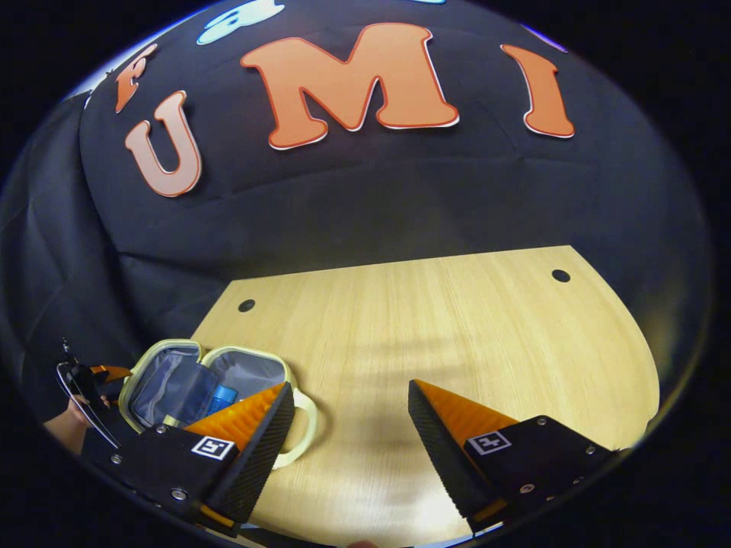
**Identify whichever of the blue skin care product at 223,397 and the spot at pixel 279,212 lies farther from the camera.**
The spot at pixel 279,212.

**The spot at pixel 189,211 closer than 0.3 m to the lens?**
No.

**Calculate the distance from the blue skin care product at 223,397 to the spot at pixel 257,275. Report lengths in meters.**
0.416 m.

**What's the range from the camera to the spot at pixel 346,405, in meters?**
0.347 m.

**For the spot at pixel 182,374 and the spot at pixel 257,275, whose distance to the camera is larger?**
The spot at pixel 257,275.

